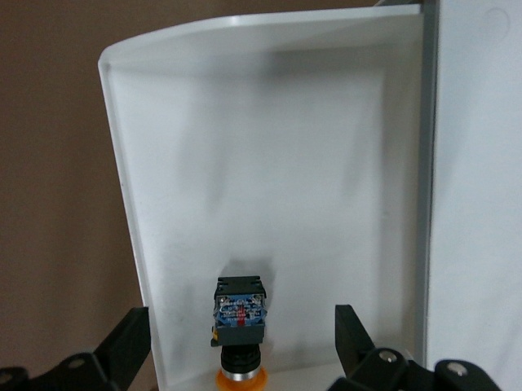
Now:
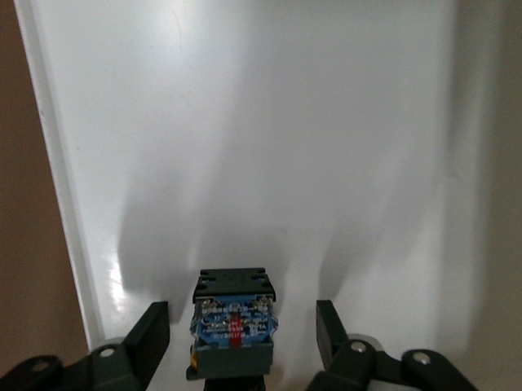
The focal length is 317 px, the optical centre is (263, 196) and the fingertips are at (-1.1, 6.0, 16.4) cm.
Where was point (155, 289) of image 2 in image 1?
[189, 288]
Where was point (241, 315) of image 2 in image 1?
[244, 306]
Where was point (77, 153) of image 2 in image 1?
[140, 206]
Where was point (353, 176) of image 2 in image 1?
[318, 215]
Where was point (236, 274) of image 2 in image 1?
[241, 281]
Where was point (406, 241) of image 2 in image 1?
[356, 258]
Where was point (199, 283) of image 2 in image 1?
[218, 286]
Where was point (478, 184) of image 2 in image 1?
[404, 219]
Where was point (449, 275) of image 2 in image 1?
[386, 280]
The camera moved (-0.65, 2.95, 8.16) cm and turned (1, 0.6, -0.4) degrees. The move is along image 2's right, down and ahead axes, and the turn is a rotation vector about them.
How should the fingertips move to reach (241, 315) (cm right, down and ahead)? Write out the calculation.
In image 1: (244, 306)
Lens distortion: small
Corrected for the turn = (244, 306) rotated by (-1, -0.6, 0.4) degrees = (240, 312)
Shift in y = 312 - 315 = -3 px, too small to triangulate
Depth ≈ 13.4 cm
Right of the camera = (x - centre x) * depth / focal length = (241 - 263) * 13.4 / 317 = -0.9 cm
Down from the camera = (y - centre y) * depth / focal length = (315 - 196) * 13.4 / 317 = 5.0 cm
From the fingertips = (right, down, depth) - fingertips = (-0.9, 5.0, 13.4) - (-1.1, 6.0, 16.4) = (0.2, -1.0, -3.0) cm
Would closing now pinch that exact spot? maybe
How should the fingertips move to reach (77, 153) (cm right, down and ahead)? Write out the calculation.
In image 1: (140, 206)
Lens distortion: small
Corrected for the turn = (140, 206) rotated by (-1, -0.6, 0.4) degrees = (136, 211)
Shift in x = 136 - 77 = 59 px
Pixels from centre = 136 - 263 = -127 px
Depth = (focal length * move right - pixels from centre * move ahead) / shift = (317 * (-0.65) - (-127) * 8.16) / 59 = (-206.05 - (-1036.32)) / 59 = 830.27 / 59 = 14.1 cm
Right of the camera = (x - centre x) * depth / focal length = (77 - 263) * 14.1 / 317 = -8.3 cm
Down from the camera = (y - centre y) * depth / focal length = (153 - 196) * 14.1 / 317 = -1.9 cm
From the fingertips = (right, down, depth) - fingertips = (-8.3, -1.9, 14.1) - (-1.1, 6.0, 16.4) = (-7.2, -7.9, -2.3) cm
Would closing now pinch that exact spot? no
